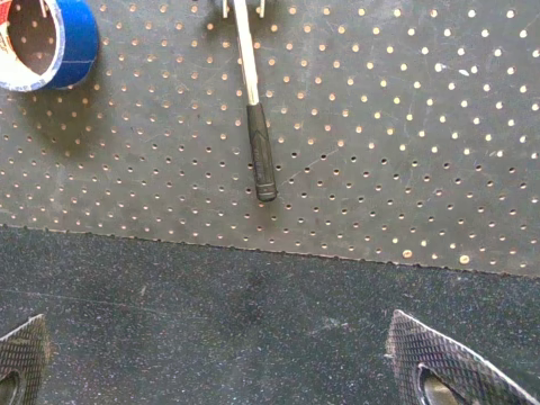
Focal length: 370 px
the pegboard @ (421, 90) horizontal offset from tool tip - Right by 0.156 m
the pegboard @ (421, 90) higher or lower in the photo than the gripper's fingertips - Higher
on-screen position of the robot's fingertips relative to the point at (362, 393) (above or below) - Above
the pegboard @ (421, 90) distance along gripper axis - 0.229 m
